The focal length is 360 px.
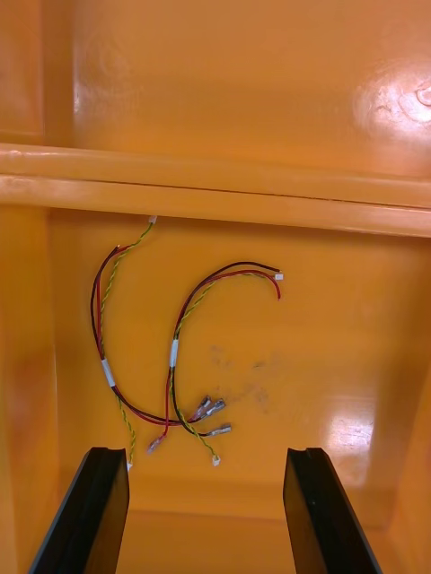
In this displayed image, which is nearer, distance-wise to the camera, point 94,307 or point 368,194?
point 368,194

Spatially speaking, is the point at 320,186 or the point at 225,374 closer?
the point at 320,186

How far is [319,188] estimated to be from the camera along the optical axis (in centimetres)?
18.5

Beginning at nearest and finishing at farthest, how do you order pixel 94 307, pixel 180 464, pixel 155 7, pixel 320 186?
pixel 320 186 < pixel 155 7 < pixel 94 307 < pixel 180 464

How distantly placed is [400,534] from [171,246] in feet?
1.040

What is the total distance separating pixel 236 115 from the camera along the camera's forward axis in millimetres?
234

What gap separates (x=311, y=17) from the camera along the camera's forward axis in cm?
21.9

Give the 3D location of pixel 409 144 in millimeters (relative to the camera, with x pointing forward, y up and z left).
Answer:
(238, 97, -137)

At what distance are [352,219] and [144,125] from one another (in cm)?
14.7

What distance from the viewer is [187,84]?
0.229m

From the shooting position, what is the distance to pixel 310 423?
0.295 m

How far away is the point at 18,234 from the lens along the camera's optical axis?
21.8 centimetres

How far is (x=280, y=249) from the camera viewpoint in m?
0.258

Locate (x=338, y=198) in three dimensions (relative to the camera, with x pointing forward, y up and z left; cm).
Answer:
(18.6, 4.6, -6.9)

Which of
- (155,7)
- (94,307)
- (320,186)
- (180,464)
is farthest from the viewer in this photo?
(180,464)

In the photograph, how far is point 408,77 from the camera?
0.747ft

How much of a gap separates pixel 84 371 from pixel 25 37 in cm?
23.1

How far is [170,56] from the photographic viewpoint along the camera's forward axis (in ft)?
0.738

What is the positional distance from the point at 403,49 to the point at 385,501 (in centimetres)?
36.0

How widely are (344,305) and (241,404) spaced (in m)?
0.115

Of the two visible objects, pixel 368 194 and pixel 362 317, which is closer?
pixel 368 194

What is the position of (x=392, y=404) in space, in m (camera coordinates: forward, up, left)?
(0.291, -0.097, -0.153)

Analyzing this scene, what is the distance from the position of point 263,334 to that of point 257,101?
16.5cm
